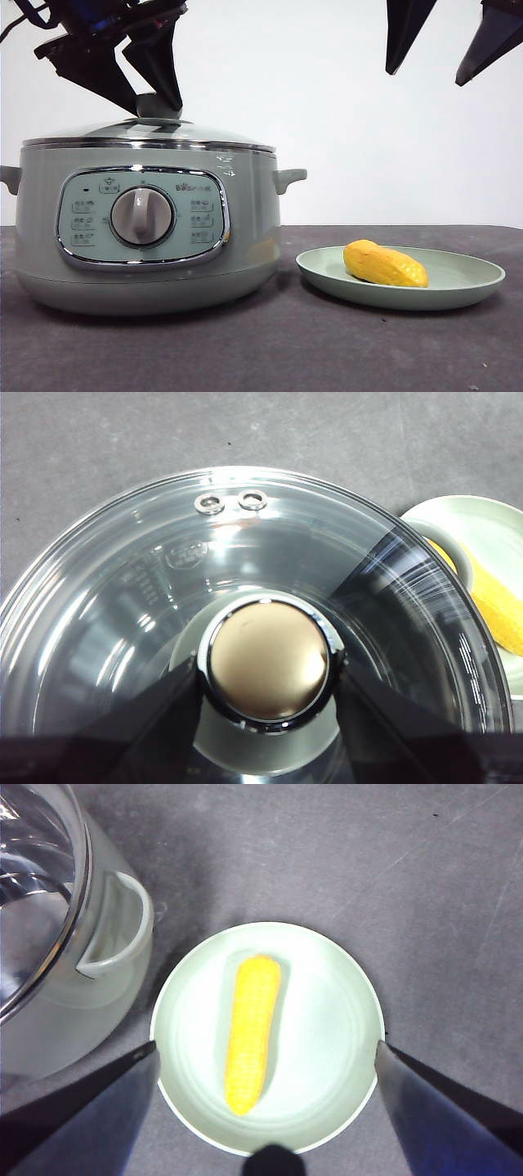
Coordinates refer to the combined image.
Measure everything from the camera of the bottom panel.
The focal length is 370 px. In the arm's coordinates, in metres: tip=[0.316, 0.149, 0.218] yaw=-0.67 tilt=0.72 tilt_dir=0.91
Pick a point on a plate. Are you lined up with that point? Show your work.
Plate: pixel (327, 1029)
Where the gripper would land if lowered straight down: (266, 1086)
Gap right in the image ≈ 0.056 m
Gap up in the image ≈ 0.050 m
Image right, in the arm's axes = (cos(yaw), sin(yaw)) = (cos(-0.67), sin(-0.67)) = (0.784, -0.621)
Image up, in the arm's axes = (-sin(yaw), cos(yaw)) = (0.621, 0.784)
Move = gap right × image right + gap up × image up = 0.056 × (0.784, -0.621) + 0.050 × (0.621, 0.784) = (0.075, 0.004) m
Target = tip + move = (0.316, 0.149) + (0.075, 0.004) = (0.391, 0.153) m
Distance to move = √(0.075² + 0.004²) = 0.075 m
Lined up (within 0.02 m)? 0.075 ≥ 0.02, so no
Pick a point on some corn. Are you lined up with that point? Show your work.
Corn: pixel (251, 1029)
Where the gripper would land if lowered straight down: (266, 1086)
Gap right in the image ≈ -0.012 m
Gap up in the image ≈ 0.043 m
Image right, in the arm's axes = (cos(yaw), sin(yaw)) = (cos(-0.67), sin(-0.67)) = (0.784, -0.621)
Image up, in the arm's axes = (-sin(yaw), cos(yaw)) = (0.621, 0.784)
Move = gap right × image right + gap up × image up = -0.012 × (0.784, -0.621) + 0.043 × (0.621, 0.784) = (0.017, 0.041) m
Target = tip + move = (0.316, 0.149) + (0.017, 0.041) = (0.333, 0.190) m
Distance to move = √(0.017² + 0.041²) = 0.044 m
Lined up (within 0.02 m)? 0.044 ≥ 0.02, so no
